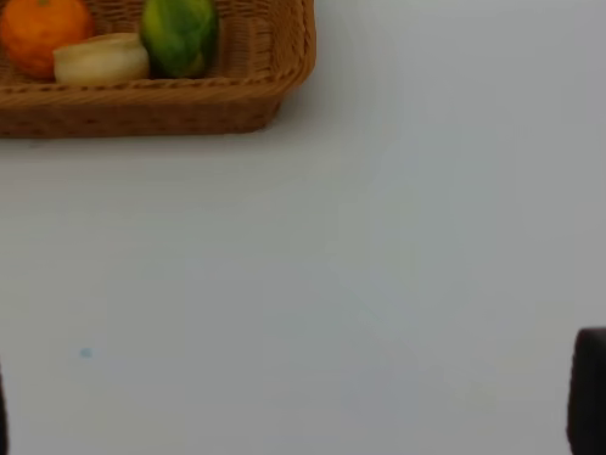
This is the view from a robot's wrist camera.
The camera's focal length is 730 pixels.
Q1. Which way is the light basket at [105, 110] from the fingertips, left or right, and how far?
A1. Should be 4.5in left.

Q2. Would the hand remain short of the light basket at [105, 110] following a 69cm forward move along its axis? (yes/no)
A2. no

